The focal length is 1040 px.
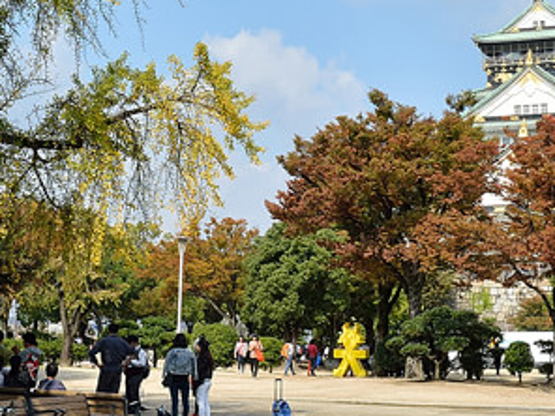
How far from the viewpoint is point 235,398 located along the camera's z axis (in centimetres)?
2771

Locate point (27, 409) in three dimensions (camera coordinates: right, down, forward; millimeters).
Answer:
(-3135, 2501, 13389)

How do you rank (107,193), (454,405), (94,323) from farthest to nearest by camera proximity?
1. (94,323)
2. (454,405)
3. (107,193)

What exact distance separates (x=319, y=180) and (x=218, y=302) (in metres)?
21.5

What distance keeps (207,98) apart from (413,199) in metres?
25.0

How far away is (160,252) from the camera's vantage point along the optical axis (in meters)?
56.8

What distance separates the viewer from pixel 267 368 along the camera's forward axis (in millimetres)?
46038

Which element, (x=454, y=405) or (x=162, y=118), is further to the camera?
(x=454, y=405)

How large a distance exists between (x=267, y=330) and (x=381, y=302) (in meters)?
7.33

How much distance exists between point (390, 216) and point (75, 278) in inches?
961

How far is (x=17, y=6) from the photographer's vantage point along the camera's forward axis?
12844 millimetres

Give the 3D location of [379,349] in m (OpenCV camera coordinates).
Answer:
(3.85, 5.27, 39.91)

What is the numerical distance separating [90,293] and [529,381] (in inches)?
723

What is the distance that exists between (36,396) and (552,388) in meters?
22.5

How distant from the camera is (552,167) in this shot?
30.8 meters

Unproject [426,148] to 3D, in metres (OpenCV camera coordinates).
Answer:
(5.44, -2.17, 37.92)

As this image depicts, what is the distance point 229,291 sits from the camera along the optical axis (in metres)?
56.2

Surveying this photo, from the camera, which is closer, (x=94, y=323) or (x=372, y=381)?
(x=372, y=381)

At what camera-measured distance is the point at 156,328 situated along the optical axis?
53.9 metres

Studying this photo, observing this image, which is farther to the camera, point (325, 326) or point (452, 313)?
point (325, 326)

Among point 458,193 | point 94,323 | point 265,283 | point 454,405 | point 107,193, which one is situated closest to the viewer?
point 107,193

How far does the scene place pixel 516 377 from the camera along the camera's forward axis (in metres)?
40.9

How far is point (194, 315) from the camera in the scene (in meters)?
60.3
